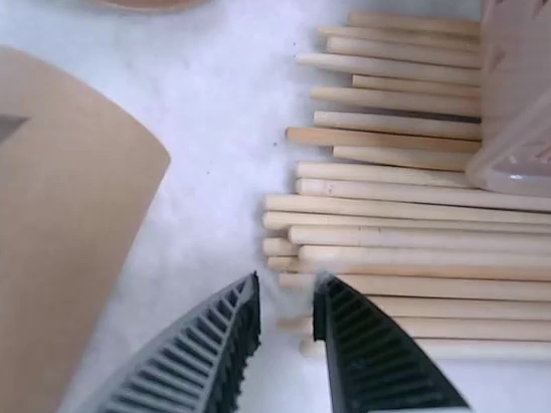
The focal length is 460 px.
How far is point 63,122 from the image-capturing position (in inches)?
3.51

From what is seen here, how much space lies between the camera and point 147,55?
137mm

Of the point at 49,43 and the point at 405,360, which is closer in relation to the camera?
the point at 405,360

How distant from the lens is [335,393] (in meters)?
0.090

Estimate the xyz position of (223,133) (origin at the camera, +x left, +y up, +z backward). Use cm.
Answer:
(1.5, 2.2, -13.3)

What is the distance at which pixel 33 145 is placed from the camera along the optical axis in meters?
0.087

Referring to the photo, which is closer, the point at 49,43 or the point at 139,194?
the point at 139,194

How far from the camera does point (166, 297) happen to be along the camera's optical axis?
13.0cm

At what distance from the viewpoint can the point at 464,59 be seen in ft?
0.421

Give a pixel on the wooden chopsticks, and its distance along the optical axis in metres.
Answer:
[436, 219], 0.124 metres

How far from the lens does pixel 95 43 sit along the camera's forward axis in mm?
139

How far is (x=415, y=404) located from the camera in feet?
0.261

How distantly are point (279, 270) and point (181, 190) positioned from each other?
3.7cm

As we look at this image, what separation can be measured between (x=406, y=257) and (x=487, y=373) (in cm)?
3.9

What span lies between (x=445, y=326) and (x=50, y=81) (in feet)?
0.364

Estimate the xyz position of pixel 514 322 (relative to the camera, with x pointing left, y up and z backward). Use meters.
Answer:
(-0.064, -0.031, -0.125)

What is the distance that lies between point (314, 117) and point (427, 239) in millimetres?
45
